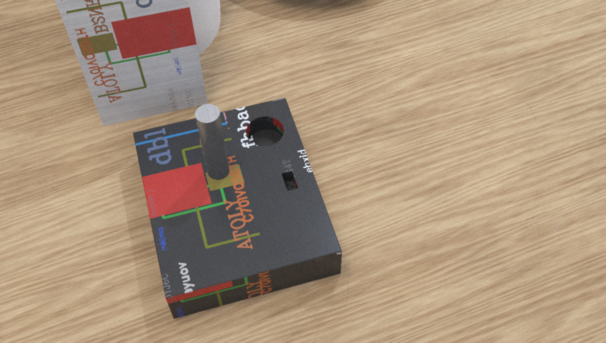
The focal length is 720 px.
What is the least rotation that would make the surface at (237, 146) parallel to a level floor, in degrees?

approximately 0°

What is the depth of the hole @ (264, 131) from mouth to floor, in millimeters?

approximately 14 mm

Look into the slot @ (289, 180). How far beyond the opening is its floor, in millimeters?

approximately 10 mm

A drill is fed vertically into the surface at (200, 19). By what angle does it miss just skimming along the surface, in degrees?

approximately 3°

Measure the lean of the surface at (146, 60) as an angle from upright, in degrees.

approximately 0°

